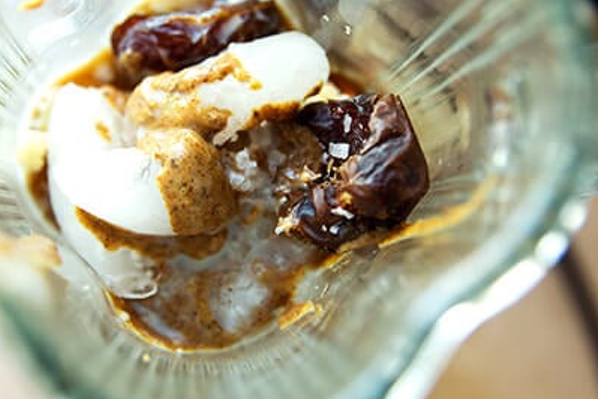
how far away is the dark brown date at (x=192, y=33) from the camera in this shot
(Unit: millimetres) 301 millimetres
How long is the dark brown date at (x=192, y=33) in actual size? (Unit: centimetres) 3.8 centimetres
